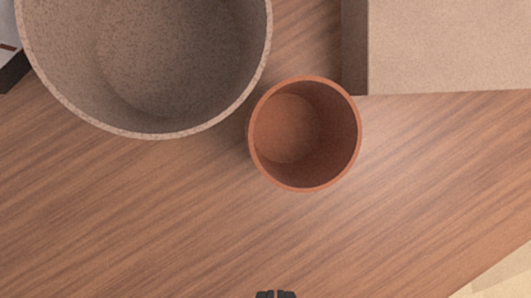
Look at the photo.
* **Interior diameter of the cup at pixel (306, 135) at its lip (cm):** 7.1
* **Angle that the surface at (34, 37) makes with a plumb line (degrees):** 0
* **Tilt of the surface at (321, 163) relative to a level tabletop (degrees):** 83
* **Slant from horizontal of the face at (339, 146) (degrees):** 85
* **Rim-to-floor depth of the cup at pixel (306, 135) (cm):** 5.8
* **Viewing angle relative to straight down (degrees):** 13
